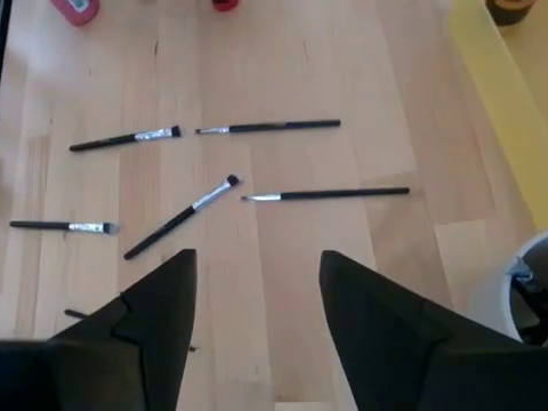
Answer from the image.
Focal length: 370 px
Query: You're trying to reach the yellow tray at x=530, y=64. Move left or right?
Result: right
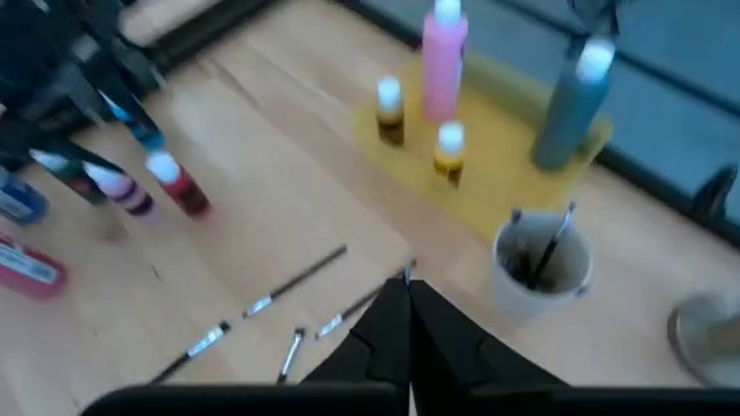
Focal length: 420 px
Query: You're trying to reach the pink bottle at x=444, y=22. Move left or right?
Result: right
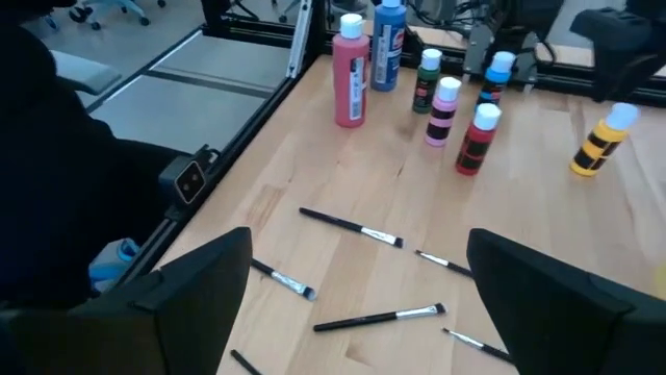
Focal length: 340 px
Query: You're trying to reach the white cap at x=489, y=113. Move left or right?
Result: right
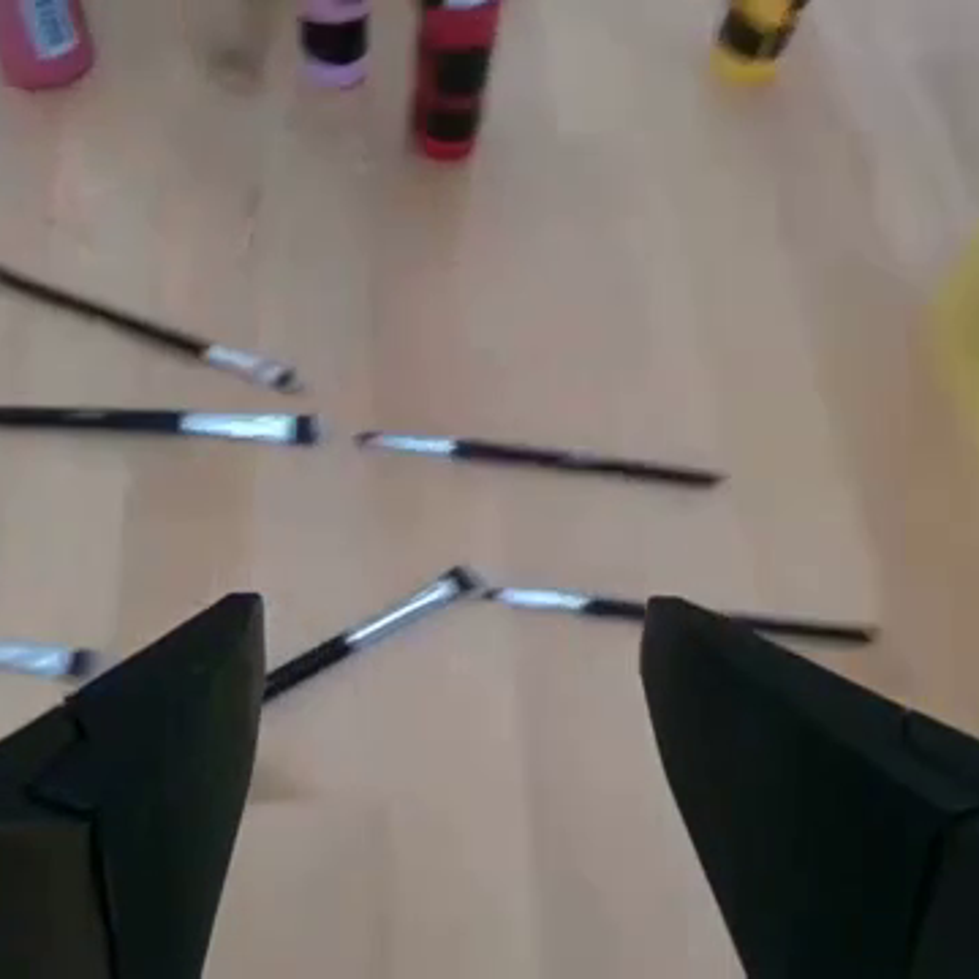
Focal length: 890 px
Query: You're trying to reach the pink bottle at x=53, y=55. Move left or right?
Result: left
